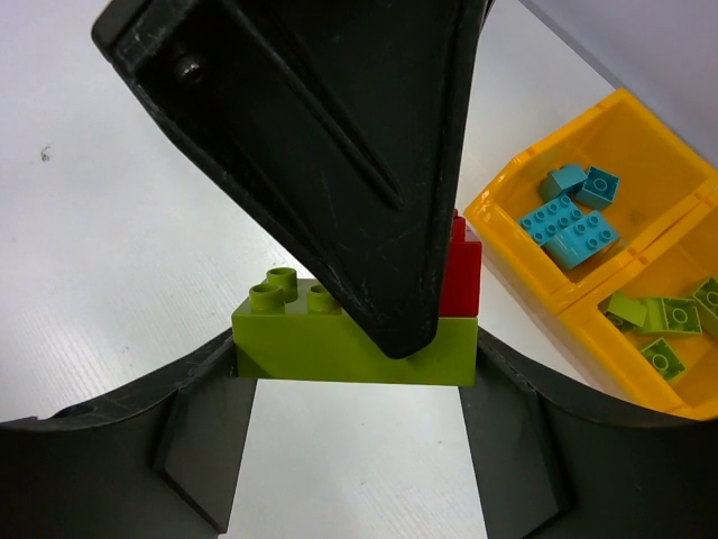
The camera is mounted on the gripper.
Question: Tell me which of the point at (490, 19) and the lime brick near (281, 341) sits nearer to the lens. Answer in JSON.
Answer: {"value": "lime brick near (281, 341)"}

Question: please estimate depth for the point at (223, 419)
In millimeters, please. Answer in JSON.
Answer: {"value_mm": 110}

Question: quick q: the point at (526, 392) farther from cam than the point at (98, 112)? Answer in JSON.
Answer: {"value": false}

